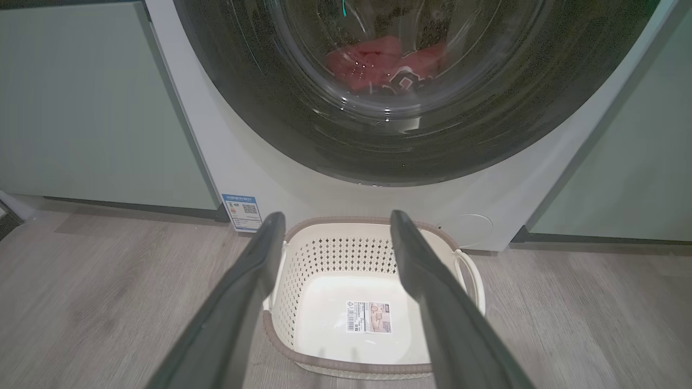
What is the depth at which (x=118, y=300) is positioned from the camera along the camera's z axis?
0.54 metres

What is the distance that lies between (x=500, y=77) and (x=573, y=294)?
53.1 centimetres

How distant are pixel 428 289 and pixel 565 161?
0.49 m

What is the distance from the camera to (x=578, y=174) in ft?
1.49

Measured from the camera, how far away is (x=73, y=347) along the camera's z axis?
46.7 centimetres

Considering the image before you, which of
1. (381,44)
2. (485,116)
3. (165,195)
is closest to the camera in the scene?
(485,116)

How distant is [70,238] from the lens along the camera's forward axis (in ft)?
2.14

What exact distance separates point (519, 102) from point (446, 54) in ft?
0.47

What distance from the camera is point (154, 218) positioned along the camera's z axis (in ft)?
2.32

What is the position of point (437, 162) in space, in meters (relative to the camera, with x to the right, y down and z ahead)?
(0.134, -0.063, 0.389)

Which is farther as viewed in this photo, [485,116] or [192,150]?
[192,150]

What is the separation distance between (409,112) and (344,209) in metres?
0.23

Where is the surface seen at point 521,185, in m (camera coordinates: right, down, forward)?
(0.309, -0.036, 0.461)

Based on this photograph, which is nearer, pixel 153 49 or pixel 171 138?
pixel 153 49

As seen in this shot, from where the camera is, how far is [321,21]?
0.40 m

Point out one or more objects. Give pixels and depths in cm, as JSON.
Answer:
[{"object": "clothes", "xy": [373, 62], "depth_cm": 43.6}, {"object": "washing machine door", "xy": [259, 97], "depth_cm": 35.0}, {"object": "white washing machine", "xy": [259, 167], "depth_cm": 48.1}, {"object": "small blue-white label", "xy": [243, 212], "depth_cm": 57.8}]

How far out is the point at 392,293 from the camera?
1.820ft

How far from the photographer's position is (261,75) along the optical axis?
33.4cm
